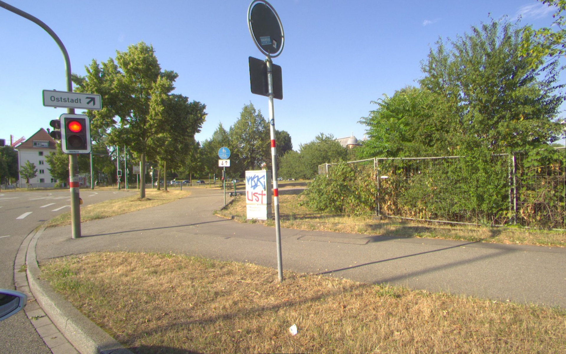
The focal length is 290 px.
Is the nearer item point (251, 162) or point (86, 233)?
point (86, 233)

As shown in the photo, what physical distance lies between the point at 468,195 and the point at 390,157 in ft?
9.53

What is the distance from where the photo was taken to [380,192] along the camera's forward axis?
363 inches

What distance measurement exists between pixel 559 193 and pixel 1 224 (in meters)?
17.2

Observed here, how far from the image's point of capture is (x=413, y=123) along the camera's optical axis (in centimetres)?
871

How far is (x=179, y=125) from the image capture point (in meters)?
18.4

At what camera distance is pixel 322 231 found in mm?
7390

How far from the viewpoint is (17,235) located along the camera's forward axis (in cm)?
831

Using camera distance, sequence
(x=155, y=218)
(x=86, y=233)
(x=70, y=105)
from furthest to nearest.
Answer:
(x=155, y=218) → (x=86, y=233) → (x=70, y=105)

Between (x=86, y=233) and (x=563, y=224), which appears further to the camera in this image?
(x=86, y=233)

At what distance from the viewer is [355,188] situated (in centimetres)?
937

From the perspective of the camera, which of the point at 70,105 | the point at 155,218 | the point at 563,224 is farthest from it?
the point at 155,218

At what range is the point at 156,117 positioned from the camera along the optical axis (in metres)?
16.8

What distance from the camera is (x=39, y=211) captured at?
14.7 meters

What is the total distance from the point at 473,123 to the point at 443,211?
2.53 m

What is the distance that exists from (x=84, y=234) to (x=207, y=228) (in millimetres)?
3485

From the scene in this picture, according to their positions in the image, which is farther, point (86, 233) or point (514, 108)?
point (86, 233)

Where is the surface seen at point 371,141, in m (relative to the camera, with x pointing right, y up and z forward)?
(3.11, 1.38, 10.14)

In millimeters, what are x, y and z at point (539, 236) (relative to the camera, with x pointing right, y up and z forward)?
(5006, -1017, 5658)

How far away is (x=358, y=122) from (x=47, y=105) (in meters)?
10.3

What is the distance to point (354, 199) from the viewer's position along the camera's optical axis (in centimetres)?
1031

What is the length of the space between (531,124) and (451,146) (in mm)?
2602

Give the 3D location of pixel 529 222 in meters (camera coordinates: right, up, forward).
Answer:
(6.04, -0.95, 7.08)
